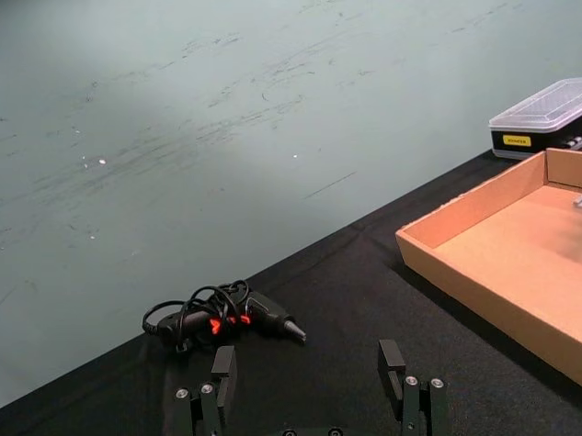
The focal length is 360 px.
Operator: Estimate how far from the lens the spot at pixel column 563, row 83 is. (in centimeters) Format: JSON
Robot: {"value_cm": 50.6}
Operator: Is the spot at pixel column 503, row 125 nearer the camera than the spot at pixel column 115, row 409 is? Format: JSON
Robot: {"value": false}
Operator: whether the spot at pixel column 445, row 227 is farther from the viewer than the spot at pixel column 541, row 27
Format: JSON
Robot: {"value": false}
